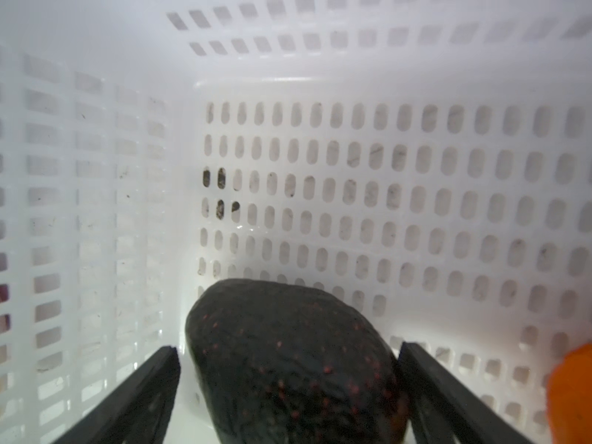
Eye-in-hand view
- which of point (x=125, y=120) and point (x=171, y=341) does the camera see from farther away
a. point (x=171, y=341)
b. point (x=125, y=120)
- a
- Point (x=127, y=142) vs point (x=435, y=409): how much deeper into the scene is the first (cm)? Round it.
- 3 cm
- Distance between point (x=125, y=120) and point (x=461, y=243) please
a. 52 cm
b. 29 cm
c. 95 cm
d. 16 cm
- d
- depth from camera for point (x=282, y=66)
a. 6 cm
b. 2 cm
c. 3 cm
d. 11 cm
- d
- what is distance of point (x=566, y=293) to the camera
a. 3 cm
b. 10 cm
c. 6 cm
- b
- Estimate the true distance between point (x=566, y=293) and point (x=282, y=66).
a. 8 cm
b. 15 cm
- b
